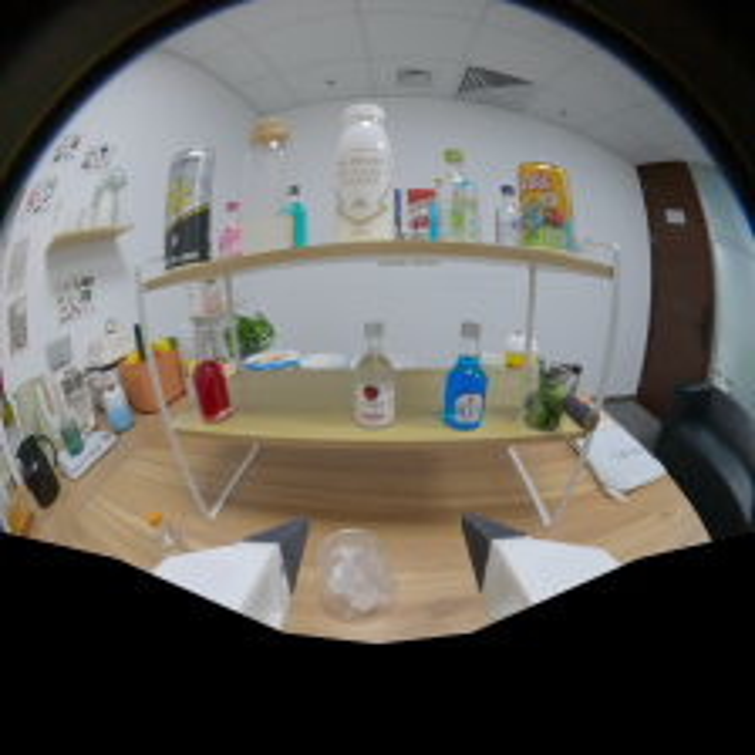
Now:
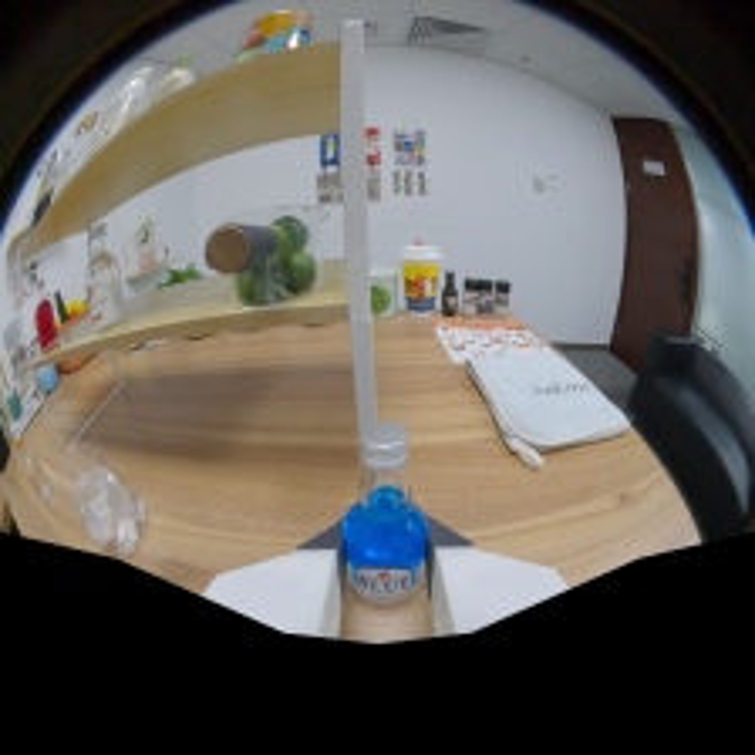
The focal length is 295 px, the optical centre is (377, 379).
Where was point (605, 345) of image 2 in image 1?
[632, 396]
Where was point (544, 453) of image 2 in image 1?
[625, 494]
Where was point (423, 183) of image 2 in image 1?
hidden
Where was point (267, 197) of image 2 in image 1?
hidden
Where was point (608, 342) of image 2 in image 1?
[635, 392]
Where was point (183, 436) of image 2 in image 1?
[385, 504]
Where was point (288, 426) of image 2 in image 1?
[474, 491]
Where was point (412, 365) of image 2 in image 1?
hidden
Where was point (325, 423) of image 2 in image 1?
[499, 487]
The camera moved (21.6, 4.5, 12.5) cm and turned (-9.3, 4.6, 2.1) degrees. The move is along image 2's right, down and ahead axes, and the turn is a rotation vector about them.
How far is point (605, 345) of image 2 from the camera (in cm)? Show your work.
In image 1: (632, 396)
Lens distortion: too large to triangulate
Depth by eye ≈ 220.4 cm
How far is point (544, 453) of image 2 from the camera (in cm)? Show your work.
In image 1: (625, 494)
Lens distortion: too large to triangulate
Depth by eye ≈ 25.9 cm
